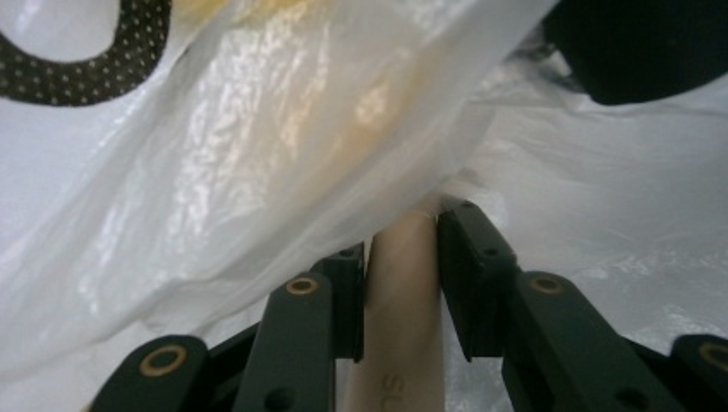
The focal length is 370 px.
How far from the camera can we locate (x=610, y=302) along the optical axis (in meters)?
0.104

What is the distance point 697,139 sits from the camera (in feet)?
0.441

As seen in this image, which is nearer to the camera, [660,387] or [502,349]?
[660,387]

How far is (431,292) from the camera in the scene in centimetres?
8.7

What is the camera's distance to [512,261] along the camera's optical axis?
0.074 m

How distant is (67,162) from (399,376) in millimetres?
137

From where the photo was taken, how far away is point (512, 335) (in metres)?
0.070

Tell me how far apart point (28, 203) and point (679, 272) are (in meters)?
0.213

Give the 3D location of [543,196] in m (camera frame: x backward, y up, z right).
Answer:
(-0.125, 0.003, 0.060)

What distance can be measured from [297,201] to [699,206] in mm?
130

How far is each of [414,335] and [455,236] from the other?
2.4 centimetres

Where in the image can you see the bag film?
[284, 155]

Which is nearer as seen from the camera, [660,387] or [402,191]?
[660,387]

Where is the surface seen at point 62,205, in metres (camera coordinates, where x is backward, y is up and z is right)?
(-0.130, 0.000, -0.106)

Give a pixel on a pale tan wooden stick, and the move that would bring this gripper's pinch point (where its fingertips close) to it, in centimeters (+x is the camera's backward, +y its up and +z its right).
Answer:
(399,323), offset (3.2, -1.8, -0.2)

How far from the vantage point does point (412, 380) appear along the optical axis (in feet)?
0.254

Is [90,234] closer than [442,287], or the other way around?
[442,287]

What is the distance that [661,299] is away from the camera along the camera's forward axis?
0.347ft

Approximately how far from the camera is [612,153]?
0.435ft
